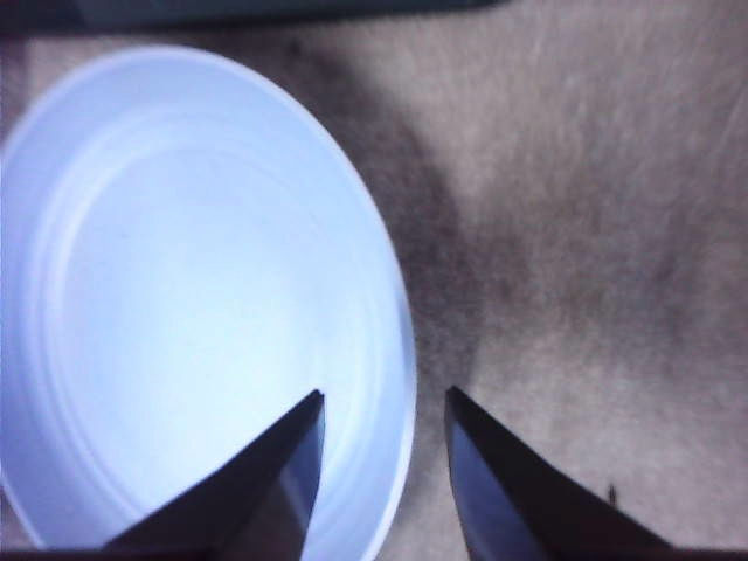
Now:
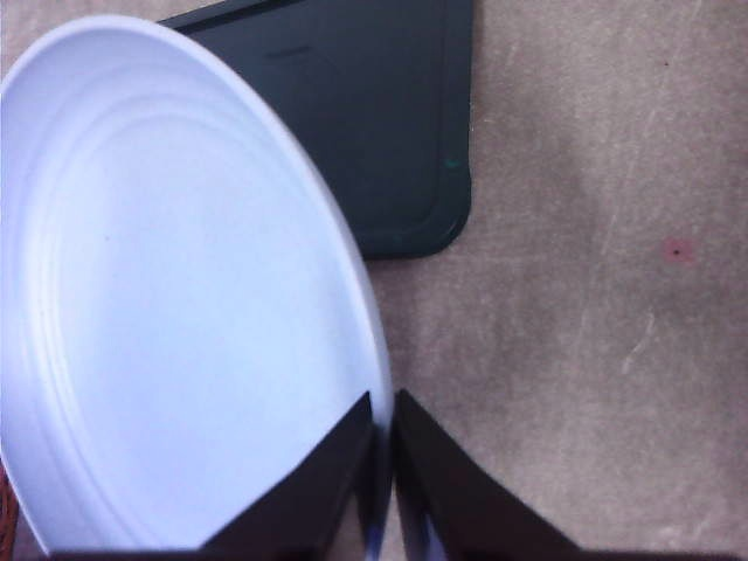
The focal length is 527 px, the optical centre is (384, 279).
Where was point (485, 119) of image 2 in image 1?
out of view
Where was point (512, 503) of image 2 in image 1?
on the gripper
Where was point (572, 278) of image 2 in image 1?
[725, 50]
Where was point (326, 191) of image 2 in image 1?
moved
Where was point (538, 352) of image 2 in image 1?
[649, 166]
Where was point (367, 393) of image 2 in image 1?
on the gripper
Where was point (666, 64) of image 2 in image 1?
out of view
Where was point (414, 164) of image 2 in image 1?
out of view
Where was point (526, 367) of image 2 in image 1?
[627, 188]
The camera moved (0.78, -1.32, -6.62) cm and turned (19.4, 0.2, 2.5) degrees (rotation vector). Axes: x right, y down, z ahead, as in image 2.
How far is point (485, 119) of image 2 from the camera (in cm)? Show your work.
Same point in image 1: out of view, so can't triangulate
Depth ~ 23.8 cm
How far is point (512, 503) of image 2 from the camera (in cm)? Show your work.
Same point in image 1: it moves with the camera, so can't triangulate
Depth ~ 7.6 cm
